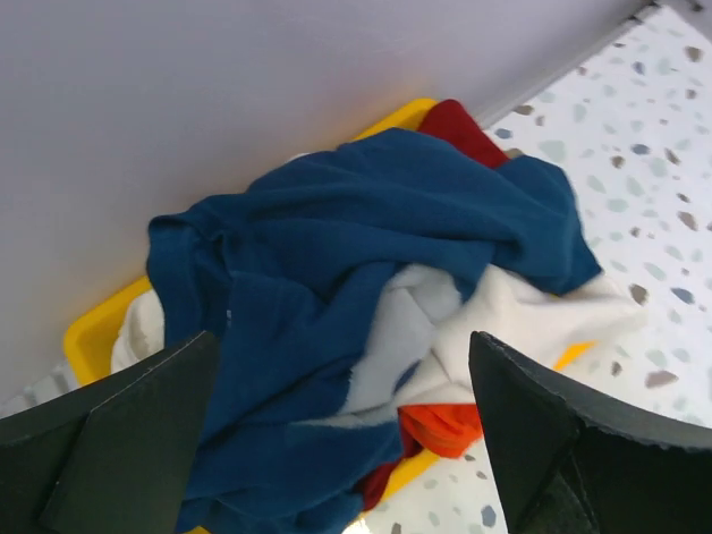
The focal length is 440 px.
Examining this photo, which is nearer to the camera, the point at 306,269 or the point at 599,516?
the point at 599,516

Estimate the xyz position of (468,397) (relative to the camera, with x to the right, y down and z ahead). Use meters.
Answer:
(0.067, 0.077, 0.259)

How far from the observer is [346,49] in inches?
11.30

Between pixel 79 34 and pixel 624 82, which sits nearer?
pixel 79 34

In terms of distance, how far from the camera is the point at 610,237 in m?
0.400

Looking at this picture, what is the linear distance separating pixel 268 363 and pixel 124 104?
15.0cm

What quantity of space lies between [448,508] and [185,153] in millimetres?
332

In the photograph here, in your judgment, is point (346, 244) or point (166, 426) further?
point (346, 244)

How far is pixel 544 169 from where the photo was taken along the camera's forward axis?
0.317m

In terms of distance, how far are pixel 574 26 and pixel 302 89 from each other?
1.091 feet

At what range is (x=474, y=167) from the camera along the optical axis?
0.895ft

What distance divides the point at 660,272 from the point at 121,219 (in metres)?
0.441

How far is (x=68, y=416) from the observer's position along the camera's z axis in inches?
3.14

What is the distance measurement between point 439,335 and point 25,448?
0.697 feet

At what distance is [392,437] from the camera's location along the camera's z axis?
0.712 ft

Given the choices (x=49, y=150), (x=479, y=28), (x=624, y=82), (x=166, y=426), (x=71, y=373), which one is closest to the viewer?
(x=166, y=426)

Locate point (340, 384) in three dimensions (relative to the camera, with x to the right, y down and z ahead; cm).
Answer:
(-0.7, 5.4, 20.2)

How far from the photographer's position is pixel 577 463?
0.073 meters

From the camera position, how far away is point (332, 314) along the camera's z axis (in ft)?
0.681

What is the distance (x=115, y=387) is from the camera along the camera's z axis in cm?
9.5

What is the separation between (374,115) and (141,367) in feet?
1.016

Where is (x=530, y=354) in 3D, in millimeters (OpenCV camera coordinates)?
(101, 51, 254)

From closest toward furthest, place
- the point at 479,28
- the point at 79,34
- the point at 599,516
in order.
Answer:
1. the point at 599,516
2. the point at 79,34
3. the point at 479,28
